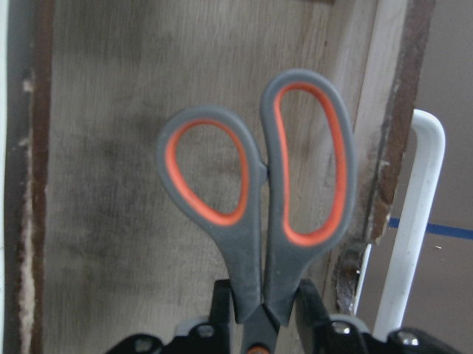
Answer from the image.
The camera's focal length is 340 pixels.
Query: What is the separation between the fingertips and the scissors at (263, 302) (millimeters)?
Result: 15 millimeters
